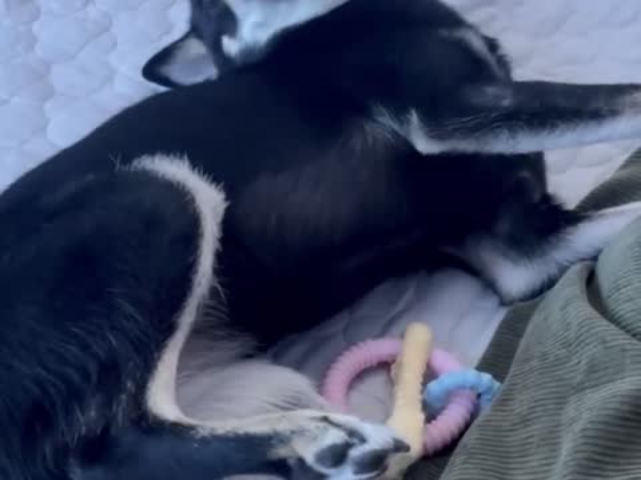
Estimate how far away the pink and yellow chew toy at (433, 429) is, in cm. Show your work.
Opposite edges: (338, 357), (468, 424)
Real size ~ 9.5 cm
Size in the image = sqrt((468 - 338)**2 + (424 - 357)**2) = 146 px
Focal length ~ 2450 px
Distance = focal length * real size / size in the image = 2450 * 9.5 / 146 = 159.4 cm
